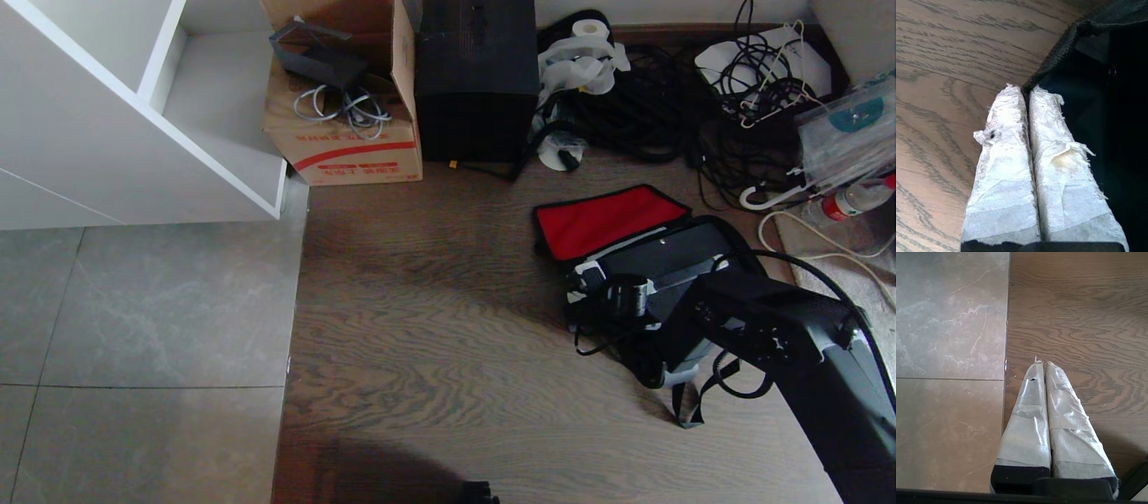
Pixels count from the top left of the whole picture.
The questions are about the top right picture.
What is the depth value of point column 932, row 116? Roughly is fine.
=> 19cm.
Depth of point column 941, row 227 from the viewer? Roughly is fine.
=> 21cm.
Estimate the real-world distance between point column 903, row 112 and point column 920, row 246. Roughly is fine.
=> 9cm.
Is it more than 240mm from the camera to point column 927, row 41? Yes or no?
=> No.
